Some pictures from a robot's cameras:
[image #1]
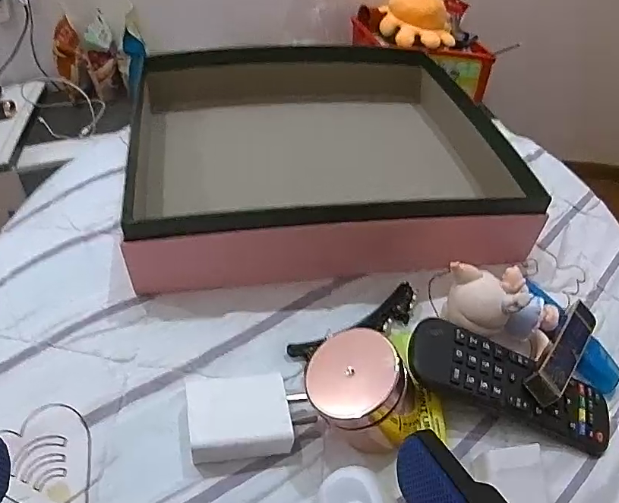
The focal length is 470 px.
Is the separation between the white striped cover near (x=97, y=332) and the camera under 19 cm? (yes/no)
No.

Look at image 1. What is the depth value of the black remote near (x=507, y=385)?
23.7 cm.

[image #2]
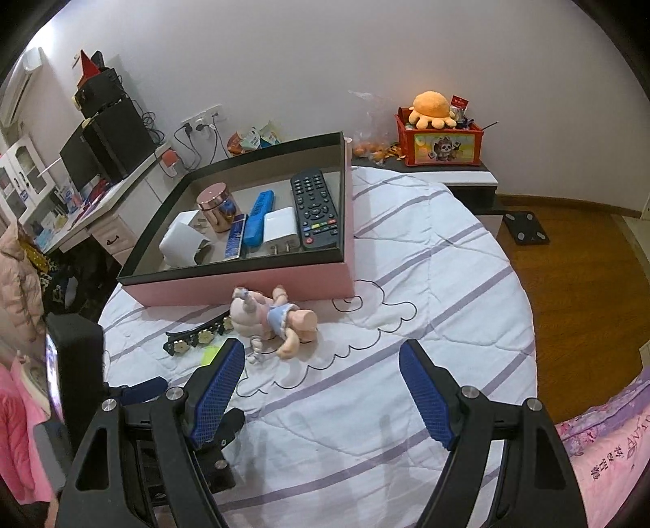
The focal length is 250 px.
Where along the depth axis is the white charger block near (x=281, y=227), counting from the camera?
25.7 cm.

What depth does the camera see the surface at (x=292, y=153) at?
34.0 cm.

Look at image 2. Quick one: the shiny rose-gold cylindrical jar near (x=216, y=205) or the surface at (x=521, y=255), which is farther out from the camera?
The surface at (x=521, y=255).

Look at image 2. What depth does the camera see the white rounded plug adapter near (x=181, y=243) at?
25.9 cm.

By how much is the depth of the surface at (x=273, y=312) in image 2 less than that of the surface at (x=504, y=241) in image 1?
12.6 cm.

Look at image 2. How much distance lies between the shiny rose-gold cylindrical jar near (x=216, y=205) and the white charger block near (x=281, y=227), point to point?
10.1 cm.

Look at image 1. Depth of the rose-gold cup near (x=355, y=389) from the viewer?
19.6 cm.

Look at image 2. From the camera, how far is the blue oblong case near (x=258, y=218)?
28.7 cm.

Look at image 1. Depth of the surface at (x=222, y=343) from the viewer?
25.8 cm.

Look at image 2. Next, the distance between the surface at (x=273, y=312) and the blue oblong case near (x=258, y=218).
14.6 cm.

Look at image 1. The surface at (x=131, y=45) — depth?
94.3 cm.

